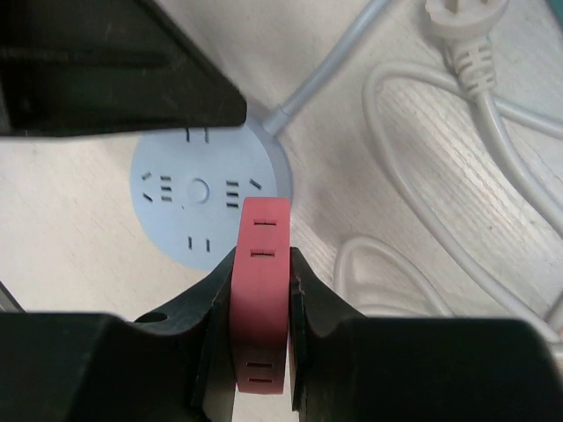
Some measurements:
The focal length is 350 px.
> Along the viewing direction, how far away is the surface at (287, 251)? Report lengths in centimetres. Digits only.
10.7
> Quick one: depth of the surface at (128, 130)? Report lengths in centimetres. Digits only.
12.1
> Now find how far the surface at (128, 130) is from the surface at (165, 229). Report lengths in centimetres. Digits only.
11.0
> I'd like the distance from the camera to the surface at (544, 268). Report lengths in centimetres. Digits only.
18.3
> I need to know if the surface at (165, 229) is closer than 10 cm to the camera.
No.
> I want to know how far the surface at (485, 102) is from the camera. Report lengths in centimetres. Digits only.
16.3
